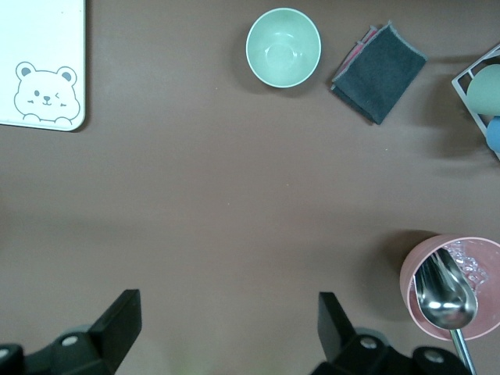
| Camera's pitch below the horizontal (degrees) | 80 |
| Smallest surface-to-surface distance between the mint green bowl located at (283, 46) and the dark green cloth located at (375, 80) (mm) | 42 |
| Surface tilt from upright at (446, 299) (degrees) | 58 |
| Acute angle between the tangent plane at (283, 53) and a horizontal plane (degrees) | 7 |
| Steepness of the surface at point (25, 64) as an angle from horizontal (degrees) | 1 |
